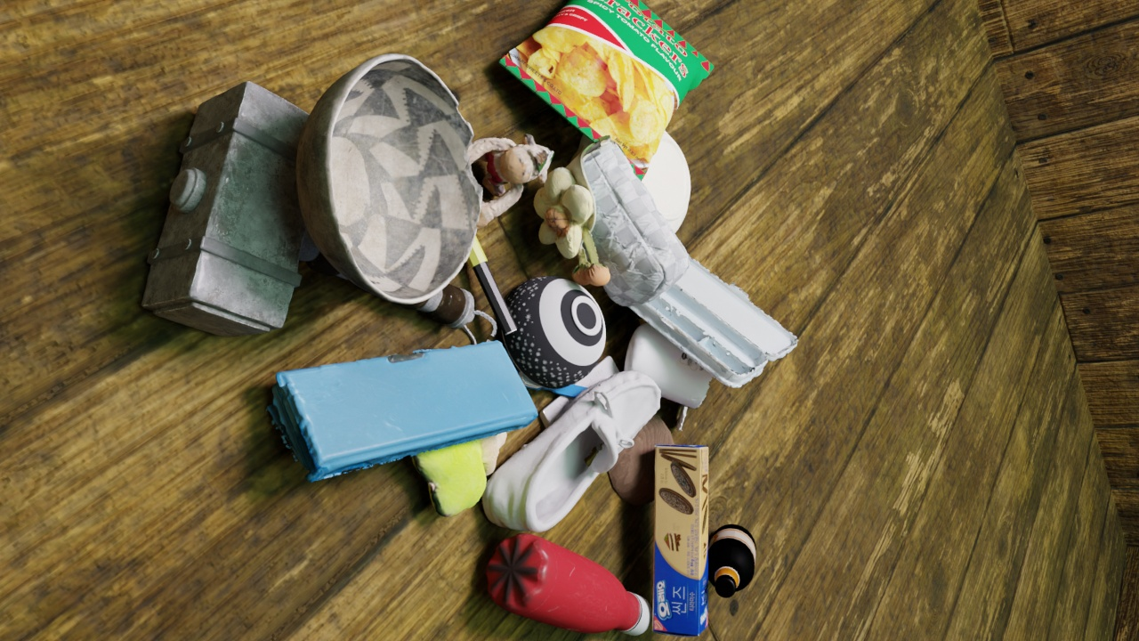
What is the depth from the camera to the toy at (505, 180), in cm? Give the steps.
Opposite edges: (483, 138), (483, 226)
Real size across the line of sight: about 8.8 cm
Size in pixels = 226 - 138 = 88 px
Focal length: about 820 px
Distance = focal length * real size / size in pixels = 820 * 8.8 / 88 = 82.0 cm
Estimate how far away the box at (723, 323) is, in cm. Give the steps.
Opposite edges: (630, 307), (796, 345)
Real size across the line of sight: about 20.4 cm
Size in pixels = sqrt((796 - 630)^2 + (345 - 307)^2) = 170 px
Distance = focal length * real size / size in pixels = 820 * 20.4 / 170 = 98.4 cm
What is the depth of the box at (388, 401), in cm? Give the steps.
Opposite edges: (278, 429), (516, 369)
Real size across the line of sight: about 21.4 cm
Size in pixels = sqrt((516 - 278)^2 + (429 - 369)^2) = 245 px
Distance = focal length * real size / size in pixels = 820 * 21.4 / 245 = 71.6 cm
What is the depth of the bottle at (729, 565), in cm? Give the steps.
Opposite edges: (730, 524), (730, 597)
Real size across the line of sight: about 8.7 cm
Size in pixels = 597 - 524 = 73 px
Distance = focal length * real size / size in pixels = 820 * 8.7 / 73 = 97.7 cm
